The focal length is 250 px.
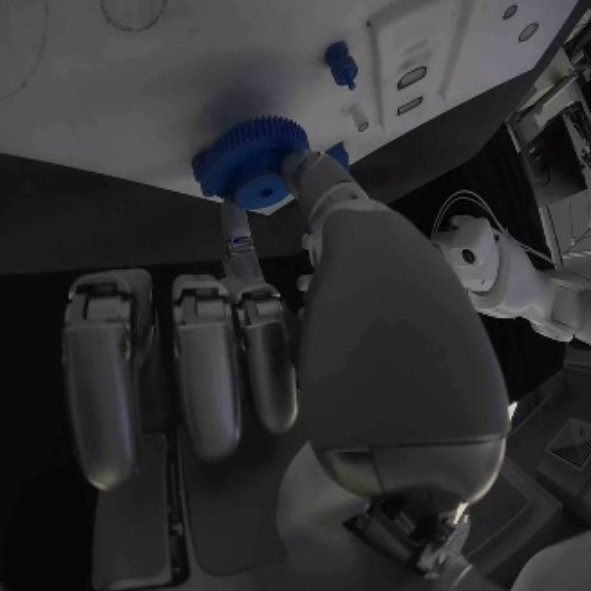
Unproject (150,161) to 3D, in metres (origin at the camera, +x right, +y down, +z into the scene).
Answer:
(-0.089, -0.062, 0.122)

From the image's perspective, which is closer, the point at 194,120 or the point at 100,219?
the point at 194,120

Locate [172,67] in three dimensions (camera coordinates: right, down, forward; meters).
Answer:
(-0.054, -0.076, 0.076)

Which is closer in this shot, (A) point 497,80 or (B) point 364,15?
(B) point 364,15

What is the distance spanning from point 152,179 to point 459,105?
0.321 m

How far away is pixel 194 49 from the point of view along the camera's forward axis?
74 millimetres

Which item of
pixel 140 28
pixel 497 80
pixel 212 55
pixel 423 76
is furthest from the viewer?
pixel 497 80

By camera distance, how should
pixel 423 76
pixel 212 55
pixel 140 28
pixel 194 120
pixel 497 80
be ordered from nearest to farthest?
pixel 140 28 < pixel 212 55 < pixel 194 120 < pixel 423 76 < pixel 497 80

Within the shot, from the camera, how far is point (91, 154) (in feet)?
0.300

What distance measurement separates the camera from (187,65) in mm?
79

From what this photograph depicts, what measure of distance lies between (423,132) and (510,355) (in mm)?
1284

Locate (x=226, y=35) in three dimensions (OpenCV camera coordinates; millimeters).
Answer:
(-30, -85, 74)

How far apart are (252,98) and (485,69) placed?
21.4 centimetres

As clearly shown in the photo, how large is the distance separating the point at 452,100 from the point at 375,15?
0.548 ft

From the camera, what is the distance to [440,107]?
19.3 centimetres

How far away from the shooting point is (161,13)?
53mm

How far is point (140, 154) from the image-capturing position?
112mm

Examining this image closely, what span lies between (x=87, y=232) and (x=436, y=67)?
0.296m

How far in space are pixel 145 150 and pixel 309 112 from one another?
0.109 m

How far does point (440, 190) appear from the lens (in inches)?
42.11

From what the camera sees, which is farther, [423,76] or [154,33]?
[423,76]

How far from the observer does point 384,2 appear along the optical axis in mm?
77

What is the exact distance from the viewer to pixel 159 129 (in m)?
0.104
